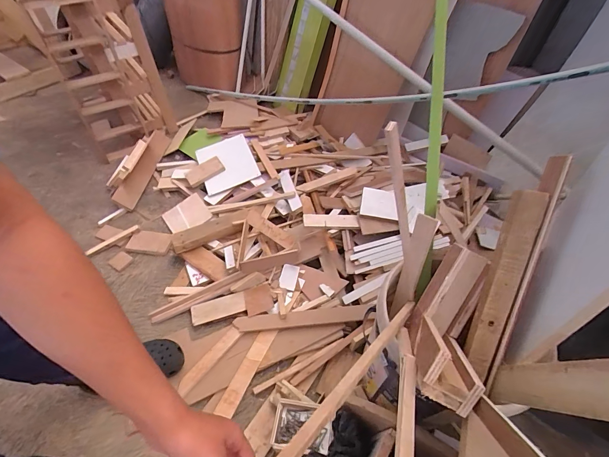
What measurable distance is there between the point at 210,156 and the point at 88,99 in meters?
0.97

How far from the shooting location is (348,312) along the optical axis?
0.91 metres

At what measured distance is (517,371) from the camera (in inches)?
18.03

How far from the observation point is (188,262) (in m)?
1.04

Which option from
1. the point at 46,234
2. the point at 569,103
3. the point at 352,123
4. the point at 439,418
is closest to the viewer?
the point at 46,234

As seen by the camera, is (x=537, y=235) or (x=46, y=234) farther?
(x=537, y=235)

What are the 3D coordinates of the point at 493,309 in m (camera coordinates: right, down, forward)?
(0.307, 0.131, 0.505)

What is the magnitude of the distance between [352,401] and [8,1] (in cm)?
249.3

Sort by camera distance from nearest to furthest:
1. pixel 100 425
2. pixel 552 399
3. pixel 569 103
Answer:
1. pixel 552 399
2. pixel 100 425
3. pixel 569 103

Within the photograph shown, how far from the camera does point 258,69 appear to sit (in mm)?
1846

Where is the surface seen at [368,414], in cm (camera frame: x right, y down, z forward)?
(12.3, 35.5, 59.4)

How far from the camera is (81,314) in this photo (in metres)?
0.29

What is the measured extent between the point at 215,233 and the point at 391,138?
0.81 m

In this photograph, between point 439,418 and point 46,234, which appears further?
point 439,418

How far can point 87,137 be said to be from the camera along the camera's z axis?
1.51 meters

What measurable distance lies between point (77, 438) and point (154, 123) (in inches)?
51.20

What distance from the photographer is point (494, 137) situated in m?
1.24

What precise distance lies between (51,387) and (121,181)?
730 mm

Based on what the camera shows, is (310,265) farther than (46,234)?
Yes

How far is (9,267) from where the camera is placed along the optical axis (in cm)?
26.6

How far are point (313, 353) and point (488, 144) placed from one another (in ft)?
3.56

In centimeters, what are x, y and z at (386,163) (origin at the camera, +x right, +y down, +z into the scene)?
(35.7, -28.4, 135.7)

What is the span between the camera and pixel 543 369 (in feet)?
1.29
